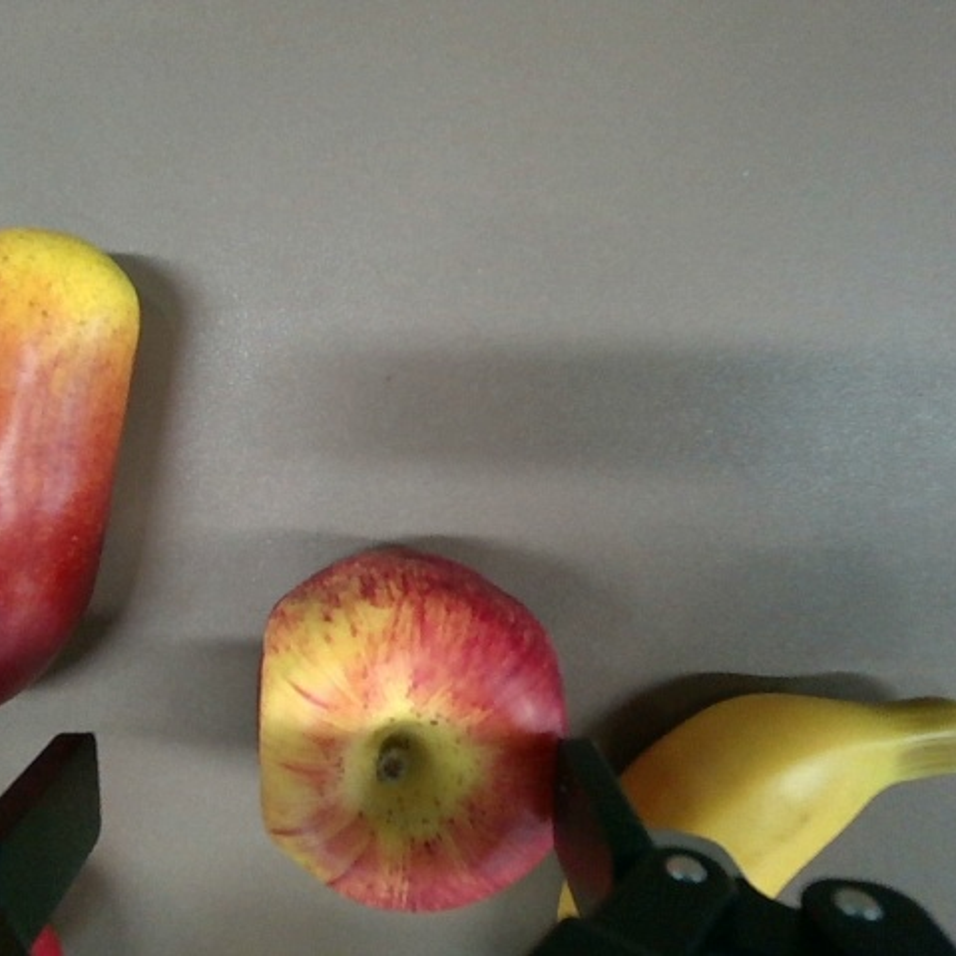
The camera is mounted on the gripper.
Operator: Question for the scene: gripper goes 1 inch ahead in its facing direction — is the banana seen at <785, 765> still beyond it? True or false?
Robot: false
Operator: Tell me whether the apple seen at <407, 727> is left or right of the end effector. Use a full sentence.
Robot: Relative to the gripper, the apple seen at <407, 727> is on the right.
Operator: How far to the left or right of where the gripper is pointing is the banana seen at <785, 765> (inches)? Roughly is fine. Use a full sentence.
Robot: The TCP must translate sideways to align with the banana seen at <785, 765>, by 4 inches right.
